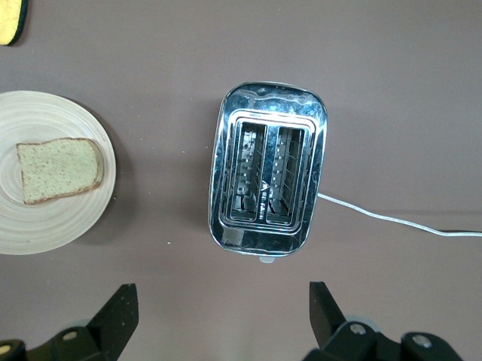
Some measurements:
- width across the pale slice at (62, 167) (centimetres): 11.3
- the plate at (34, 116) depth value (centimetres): 54.1
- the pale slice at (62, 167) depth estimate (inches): 22.2
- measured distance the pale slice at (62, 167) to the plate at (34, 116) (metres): 0.104
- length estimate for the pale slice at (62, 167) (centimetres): 16.2
